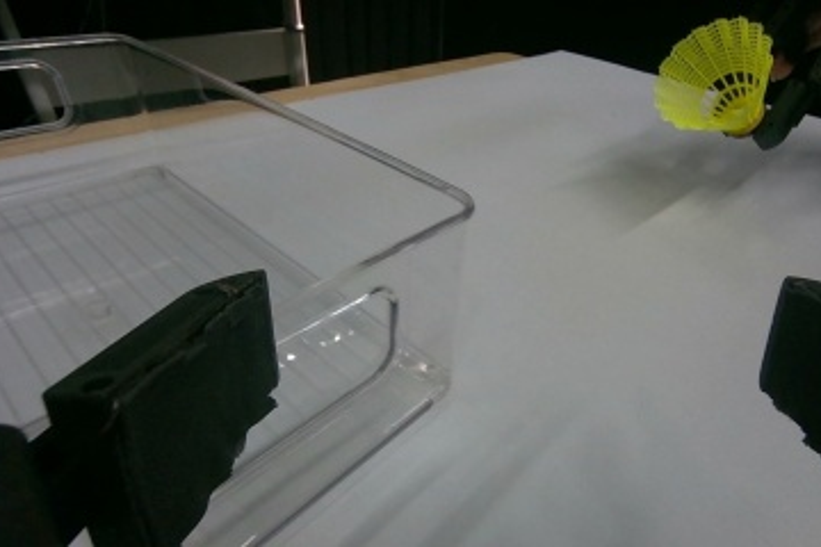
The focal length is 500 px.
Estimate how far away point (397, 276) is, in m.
0.128
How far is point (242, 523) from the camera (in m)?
0.138
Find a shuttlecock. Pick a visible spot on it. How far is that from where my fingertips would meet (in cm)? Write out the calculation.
Where the fingertips would meet: at (514, 306), depth ≈ 11.4 cm
Shuttlecock: at (719, 76), depth ≈ 28.0 cm
Forward = object depth − fingertip depth = 28.0 − 11.4 = 16.6 cm
Right of the fingertips ≈ 13.1 cm
Down from the fingertips ≈ -12.0 cm
Distance = √(forward² + right² + down²) = √(16.6² + 13.1² + (-12.0)²) = 24.3 cm
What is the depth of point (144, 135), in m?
0.300
